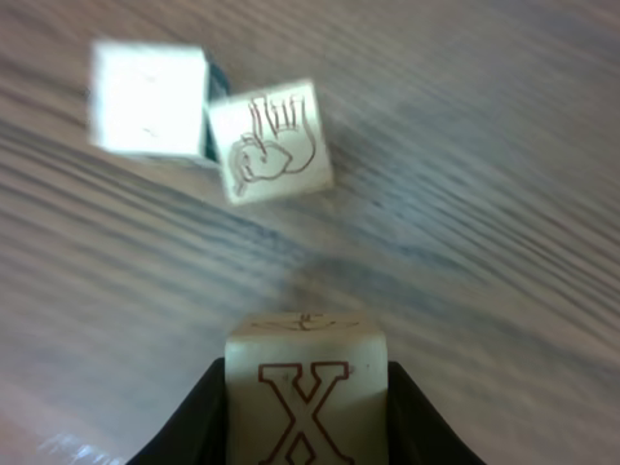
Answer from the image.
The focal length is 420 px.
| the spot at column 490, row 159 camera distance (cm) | 14 |
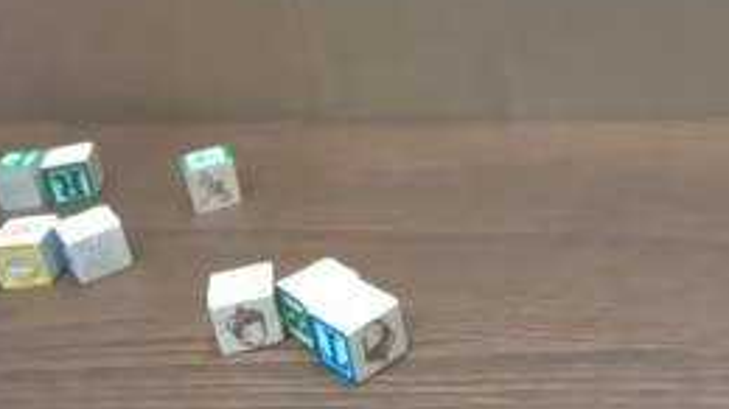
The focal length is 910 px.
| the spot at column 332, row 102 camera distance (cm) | 70 |
